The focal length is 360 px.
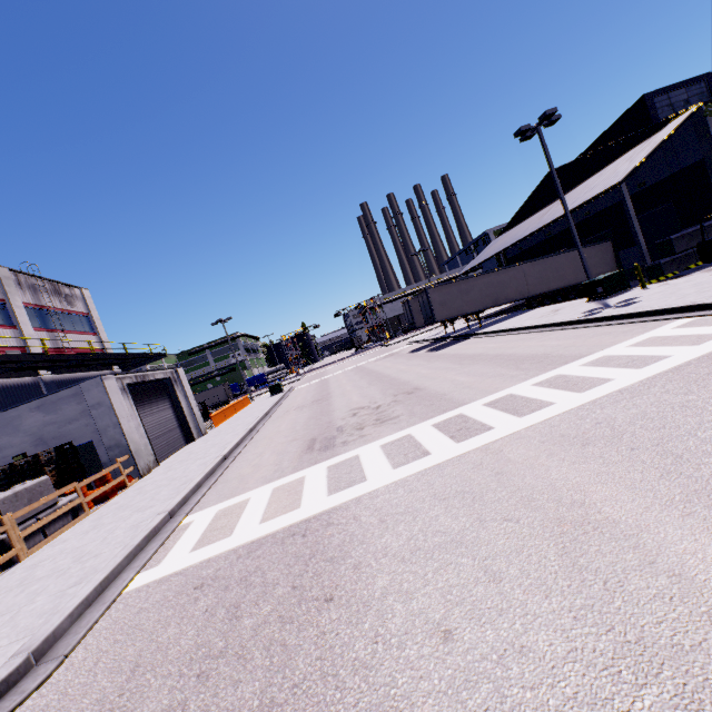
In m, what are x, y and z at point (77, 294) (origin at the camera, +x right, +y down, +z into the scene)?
(-23.51, -5.21, 30.03)

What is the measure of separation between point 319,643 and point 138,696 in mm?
2030

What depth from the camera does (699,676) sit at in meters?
2.18

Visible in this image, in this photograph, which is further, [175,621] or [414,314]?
[414,314]

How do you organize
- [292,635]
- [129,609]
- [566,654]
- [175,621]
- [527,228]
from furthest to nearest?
[527,228] > [129,609] > [175,621] > [292,635] > [566,654]

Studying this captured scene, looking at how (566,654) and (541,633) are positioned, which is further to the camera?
(541,633)

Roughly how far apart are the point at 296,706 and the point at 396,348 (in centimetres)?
4153

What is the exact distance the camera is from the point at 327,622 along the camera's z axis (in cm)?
374

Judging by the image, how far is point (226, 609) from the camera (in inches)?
181

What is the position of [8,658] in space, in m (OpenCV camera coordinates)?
(-4.76, 4.13, 4.87)

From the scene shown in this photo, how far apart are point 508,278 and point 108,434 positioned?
27.0 meters

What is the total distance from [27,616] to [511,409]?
31.9 ft

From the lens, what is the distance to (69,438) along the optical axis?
51.5ft

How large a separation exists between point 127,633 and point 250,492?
165 inches

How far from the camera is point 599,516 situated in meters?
3.79

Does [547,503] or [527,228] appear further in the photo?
[527,228]

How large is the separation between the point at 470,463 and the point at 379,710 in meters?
3.97

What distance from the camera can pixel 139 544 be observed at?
7590 mm

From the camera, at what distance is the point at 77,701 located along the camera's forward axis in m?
3.95

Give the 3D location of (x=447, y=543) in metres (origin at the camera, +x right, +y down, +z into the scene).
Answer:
(1.10, 2.25, 4.27)

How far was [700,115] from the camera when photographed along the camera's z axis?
19.6 meters

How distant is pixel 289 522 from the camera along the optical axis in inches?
255

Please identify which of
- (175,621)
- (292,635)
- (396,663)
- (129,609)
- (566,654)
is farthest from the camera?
(129,609)
